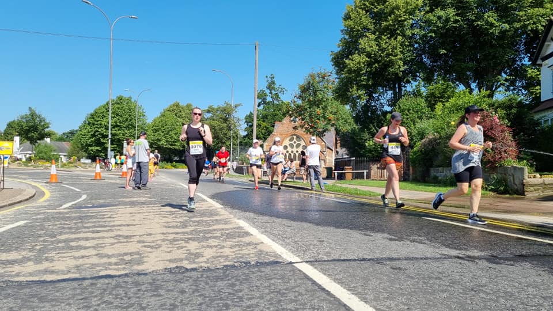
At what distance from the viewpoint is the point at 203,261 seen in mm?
3883

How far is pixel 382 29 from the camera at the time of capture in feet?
103

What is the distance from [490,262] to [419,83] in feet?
103

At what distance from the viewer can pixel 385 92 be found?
35.5 meters

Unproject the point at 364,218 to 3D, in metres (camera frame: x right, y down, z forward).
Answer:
(1.46, 1.04, 6.76)

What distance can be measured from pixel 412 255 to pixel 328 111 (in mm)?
21904

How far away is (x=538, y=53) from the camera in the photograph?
28172mm

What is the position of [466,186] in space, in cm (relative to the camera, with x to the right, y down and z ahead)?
(304, 50, 652)

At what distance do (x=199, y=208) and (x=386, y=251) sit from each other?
4.60 metres

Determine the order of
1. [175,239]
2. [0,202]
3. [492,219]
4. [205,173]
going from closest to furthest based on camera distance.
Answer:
[175,239] < [492,219] < [0,202] < [205,173]

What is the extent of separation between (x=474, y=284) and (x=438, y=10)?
102ft

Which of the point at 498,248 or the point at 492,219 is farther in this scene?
the point at 492,219

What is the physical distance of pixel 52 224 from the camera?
614 cm

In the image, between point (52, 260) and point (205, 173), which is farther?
point (205, 173)

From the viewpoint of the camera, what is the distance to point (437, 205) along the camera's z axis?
7.32m

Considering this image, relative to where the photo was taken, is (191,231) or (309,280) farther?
(191,231)

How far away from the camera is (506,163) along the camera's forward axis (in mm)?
13508

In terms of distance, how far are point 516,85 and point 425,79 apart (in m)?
7.59

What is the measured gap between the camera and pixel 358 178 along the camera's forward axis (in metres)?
30.2

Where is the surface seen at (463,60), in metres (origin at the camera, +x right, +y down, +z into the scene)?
(14.38, -7.33, 31.39)

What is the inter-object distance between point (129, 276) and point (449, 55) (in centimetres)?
3436

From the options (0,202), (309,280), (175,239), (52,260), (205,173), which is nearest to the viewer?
(309,280)

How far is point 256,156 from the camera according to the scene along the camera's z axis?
1496 cm
